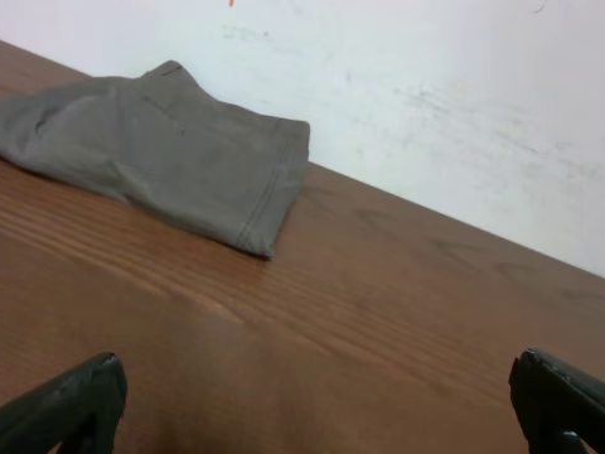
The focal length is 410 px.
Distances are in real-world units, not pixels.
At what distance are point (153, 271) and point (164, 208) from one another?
2.63 inches

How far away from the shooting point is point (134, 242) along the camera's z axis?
0.349m

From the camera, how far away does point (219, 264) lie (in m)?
0.364

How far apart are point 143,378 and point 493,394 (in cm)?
28.1

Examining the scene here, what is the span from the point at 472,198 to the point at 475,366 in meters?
0.300

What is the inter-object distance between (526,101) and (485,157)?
0.281ft

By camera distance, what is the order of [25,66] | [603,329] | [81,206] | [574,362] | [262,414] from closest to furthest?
[262,414], [81,206], [574,362], [603,329], [25,66]

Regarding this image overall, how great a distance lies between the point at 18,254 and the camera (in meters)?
0.301

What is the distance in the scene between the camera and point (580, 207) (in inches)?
22.70

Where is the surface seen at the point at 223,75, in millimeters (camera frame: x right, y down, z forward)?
(-107, -207, 561)

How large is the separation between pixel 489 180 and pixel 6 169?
0.571 metres

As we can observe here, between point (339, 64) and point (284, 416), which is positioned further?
point (339, 64)

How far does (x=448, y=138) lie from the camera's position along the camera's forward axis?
0.557m

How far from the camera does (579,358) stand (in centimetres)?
42.7

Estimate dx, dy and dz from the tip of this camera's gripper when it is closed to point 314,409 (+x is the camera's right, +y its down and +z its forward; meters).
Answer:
(0.005, 0.090, 0.182)

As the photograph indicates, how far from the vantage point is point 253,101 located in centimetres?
57.2

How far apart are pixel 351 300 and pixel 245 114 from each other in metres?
0.294

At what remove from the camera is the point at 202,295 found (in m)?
0.327

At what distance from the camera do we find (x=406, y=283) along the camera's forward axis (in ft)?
1.429

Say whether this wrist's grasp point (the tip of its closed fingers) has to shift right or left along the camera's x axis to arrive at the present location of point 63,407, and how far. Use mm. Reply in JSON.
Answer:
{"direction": "left", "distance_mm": 48}

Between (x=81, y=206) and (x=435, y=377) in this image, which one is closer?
(x=435, y=377)

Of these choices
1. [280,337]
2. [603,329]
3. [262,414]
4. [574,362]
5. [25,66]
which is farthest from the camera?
[25,66]

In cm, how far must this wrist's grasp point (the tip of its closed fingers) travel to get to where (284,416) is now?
19.3

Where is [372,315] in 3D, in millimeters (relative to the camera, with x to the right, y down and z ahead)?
(64, 82, 374)

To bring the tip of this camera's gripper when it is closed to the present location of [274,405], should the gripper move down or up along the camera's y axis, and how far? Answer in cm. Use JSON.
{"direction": "down", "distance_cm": 8.4}

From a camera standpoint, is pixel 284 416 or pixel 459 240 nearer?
pixel 284 416

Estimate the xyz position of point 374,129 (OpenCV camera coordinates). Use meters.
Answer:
(0.101, -0.136, 0.566)
